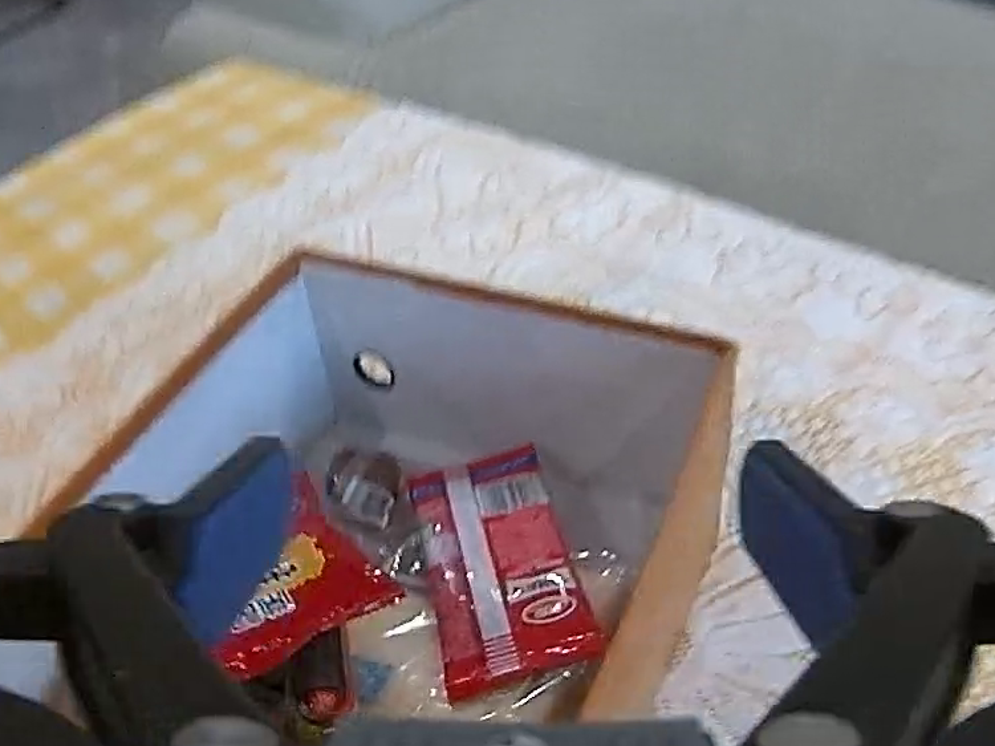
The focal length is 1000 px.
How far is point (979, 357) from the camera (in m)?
0.514
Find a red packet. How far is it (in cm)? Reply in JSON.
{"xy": [508, 597], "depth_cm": 35.8}
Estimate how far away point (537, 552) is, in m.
0.377
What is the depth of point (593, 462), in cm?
44.4
